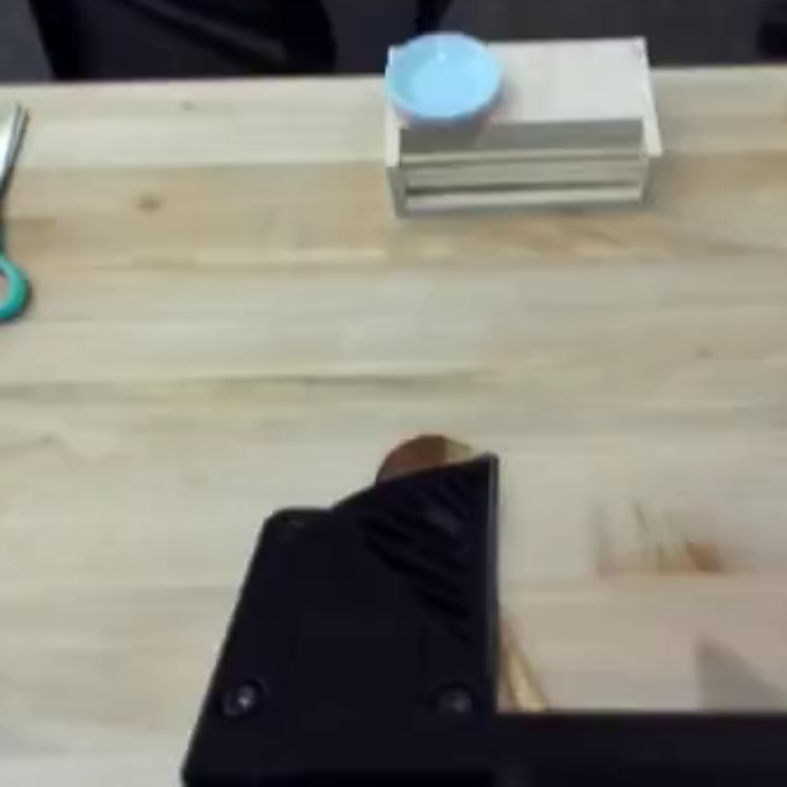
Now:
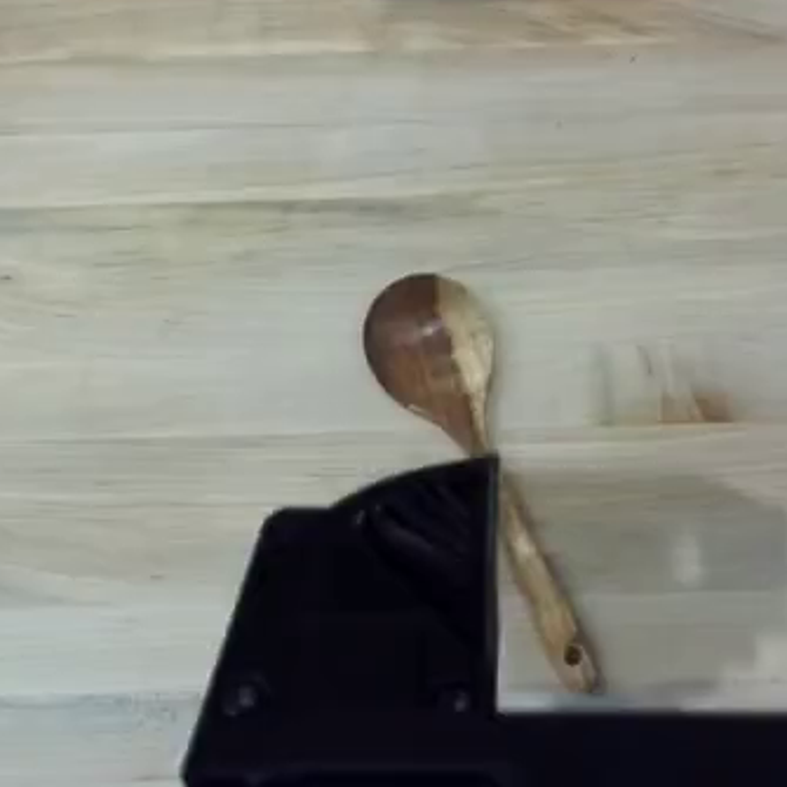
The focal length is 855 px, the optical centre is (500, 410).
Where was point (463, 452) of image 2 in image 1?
hidden
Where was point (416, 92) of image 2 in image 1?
[430, 290]
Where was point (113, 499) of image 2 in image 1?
[119, 647]
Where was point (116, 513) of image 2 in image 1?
[119, 661]
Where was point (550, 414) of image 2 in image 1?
[549, 565]
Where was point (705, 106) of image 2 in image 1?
[681, 301]
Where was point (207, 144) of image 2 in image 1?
[244, 330]
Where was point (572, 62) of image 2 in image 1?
[564, 266]
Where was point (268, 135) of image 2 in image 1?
[299, 322]
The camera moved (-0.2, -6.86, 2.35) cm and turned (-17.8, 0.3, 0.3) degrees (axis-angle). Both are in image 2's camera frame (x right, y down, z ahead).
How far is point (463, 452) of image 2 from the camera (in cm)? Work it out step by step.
In image 1: hidden, so can't triangulate
Depth: about 47.2 cm
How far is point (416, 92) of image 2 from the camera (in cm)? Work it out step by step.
In image 1: (430, 290)
Lens distortion: small
With the camera's turn undone = (430, 290) rotated by (17.8, -0.3, -0.3) degrees = (417, -3)
Disparity in y = -3 - 92 = -95 px
Pixels from centre = -3 - 410 = -413 px
Depth = (focal length * move down - pixels from centre * move ahead) / disparity = (855 * (-6.86) - (-413) * 2.35) / (-95) = (-5865.3 - (-970.55)) / (-95) = -4894.75 / (-95) = 51.5 cm
